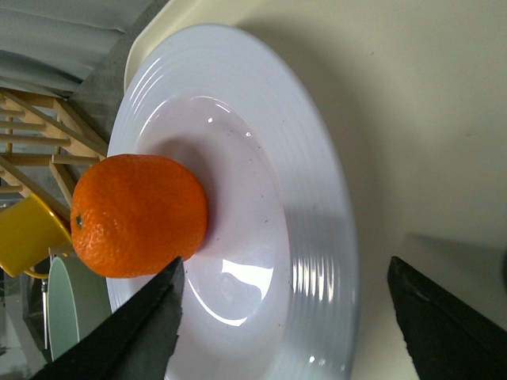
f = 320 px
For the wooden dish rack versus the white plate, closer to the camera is the white plate.
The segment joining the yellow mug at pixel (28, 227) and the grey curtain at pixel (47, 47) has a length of 19.3 cm.
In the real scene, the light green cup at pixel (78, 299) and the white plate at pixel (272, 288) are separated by 19.8 cm, point to point.
